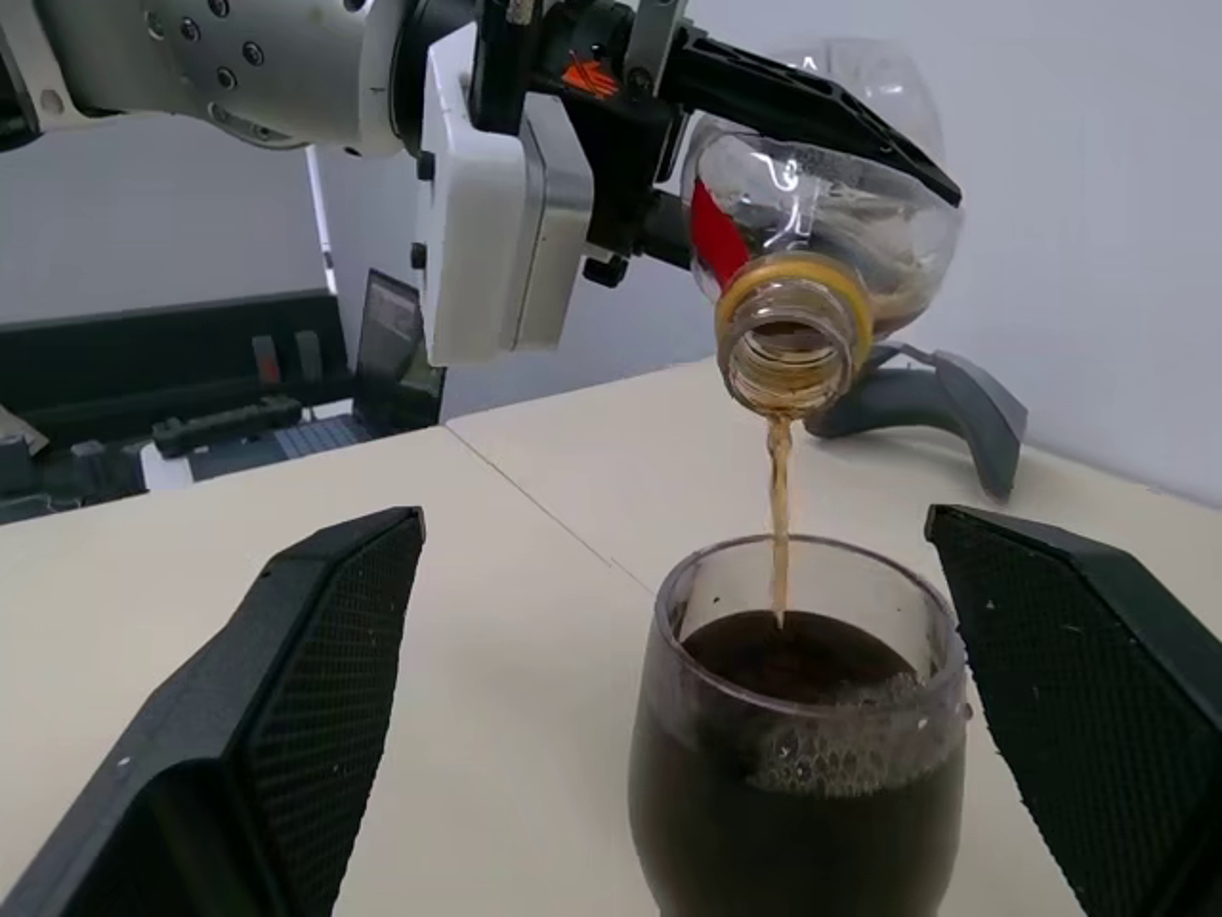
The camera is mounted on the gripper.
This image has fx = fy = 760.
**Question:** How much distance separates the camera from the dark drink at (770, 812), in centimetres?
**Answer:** About 13.3 centimetres.

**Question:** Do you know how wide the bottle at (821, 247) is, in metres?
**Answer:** I'd say 0.051 metres.

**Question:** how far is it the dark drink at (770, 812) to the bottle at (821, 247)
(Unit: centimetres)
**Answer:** It comes to 10.6 centimetres.

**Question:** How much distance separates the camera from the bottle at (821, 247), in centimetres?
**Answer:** It's roughly 14.7 centimetres from the lens.

